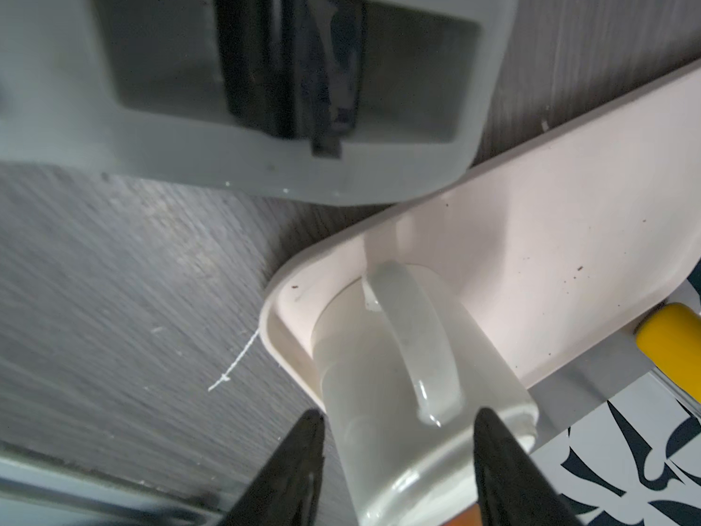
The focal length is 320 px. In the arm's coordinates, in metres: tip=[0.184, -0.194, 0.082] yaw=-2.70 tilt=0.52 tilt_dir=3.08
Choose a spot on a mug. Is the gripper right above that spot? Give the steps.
Mug: at (387, 408)
Where the gripper would land: (326, 278)
Gap right in the picture ≈ 0.002 m
Gap up in the picture ≈ -0.011 m
Picture right, in the arm's axes = (cos(yaw), sin(yaw)) = (cos(-2.70), sin(-2.70)) = (-0.904, -0.427)
Picture up, in the arm's axes = (-sin(yaw), cos(yaw)) = (0.427, -0.904)
Move = gap right * picture right + gap up * picture up = 0.002 * (-0.904, -0.427) + (-0.011) * (0.427, -0.904) = (-0.007, 0.009) m
Target = tip + move = (0.184, -0.194) + (-0.007, 0.009) = (0.177, -0.185) m
Length of the move = sqrt((-0.007)^2 + 0.009^2) = 0.011 m
Lined up (within 0.02 m)? 0.011 < 0.02, so yes
